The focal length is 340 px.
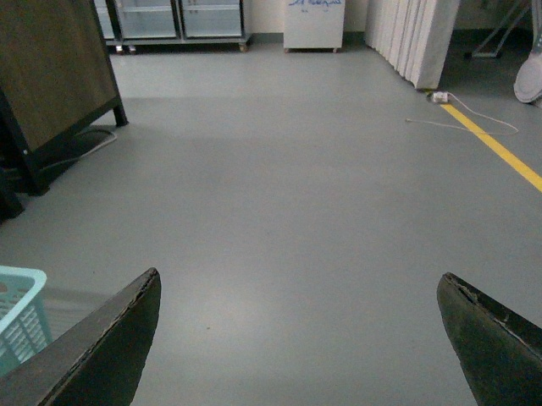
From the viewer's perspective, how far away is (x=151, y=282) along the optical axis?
9.0cm

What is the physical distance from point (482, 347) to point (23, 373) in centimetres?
9.9

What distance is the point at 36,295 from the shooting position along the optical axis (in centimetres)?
51.6

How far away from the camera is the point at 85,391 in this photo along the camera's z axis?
0.215ft

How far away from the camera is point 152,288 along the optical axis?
0.091 meters

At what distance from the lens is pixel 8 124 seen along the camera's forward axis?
990 mm

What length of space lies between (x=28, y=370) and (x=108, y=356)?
0.047 ft

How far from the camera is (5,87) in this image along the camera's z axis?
0.979 meters

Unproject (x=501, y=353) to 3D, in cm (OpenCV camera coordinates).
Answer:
(5.2, 3.3, 7.5)

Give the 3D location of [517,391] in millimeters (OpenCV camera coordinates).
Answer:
(53, 40, 72)

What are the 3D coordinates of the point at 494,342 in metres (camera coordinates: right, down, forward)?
(0.051, 0.031, 0.077)

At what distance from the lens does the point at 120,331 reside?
7.6 centimetres

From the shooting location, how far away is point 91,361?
6.7 centimetres

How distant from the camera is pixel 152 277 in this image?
0.301ft
